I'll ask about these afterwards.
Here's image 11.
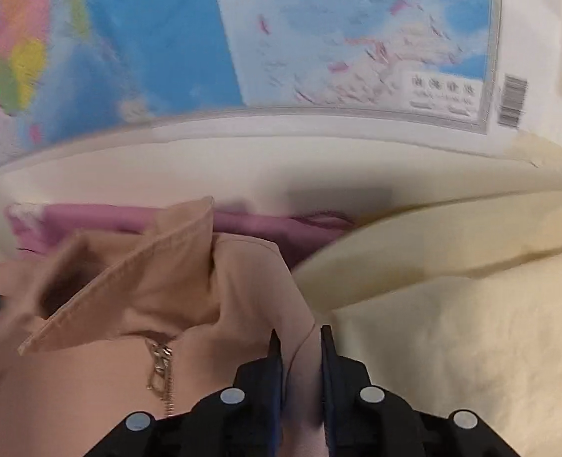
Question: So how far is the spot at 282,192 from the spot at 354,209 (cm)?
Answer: Around 5.1 cm.

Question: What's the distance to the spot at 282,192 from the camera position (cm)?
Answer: Close to 21.4 cm.

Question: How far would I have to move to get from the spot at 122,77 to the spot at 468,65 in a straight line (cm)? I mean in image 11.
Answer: 21.4 cm

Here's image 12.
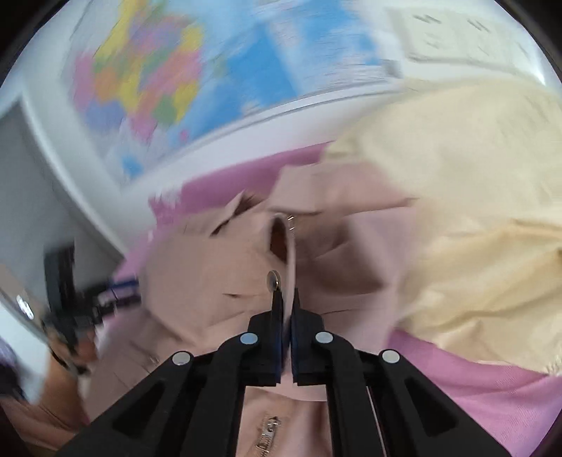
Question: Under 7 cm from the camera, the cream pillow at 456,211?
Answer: No.

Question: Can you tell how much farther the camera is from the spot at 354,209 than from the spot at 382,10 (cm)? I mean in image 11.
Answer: Roughly 9.3 cm farther from the camera.

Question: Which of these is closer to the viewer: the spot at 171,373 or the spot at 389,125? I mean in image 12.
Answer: The spot at 171,373 is nearer.

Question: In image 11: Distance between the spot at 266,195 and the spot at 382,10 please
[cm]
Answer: They're about 14.9 cm apart.

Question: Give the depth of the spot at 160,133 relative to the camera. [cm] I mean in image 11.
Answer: Maybe 20.9 cm.

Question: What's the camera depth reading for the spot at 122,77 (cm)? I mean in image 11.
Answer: I'd say 17.9 cm.

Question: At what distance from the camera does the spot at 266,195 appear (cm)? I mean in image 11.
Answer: I'd estimate 22.2 cm.

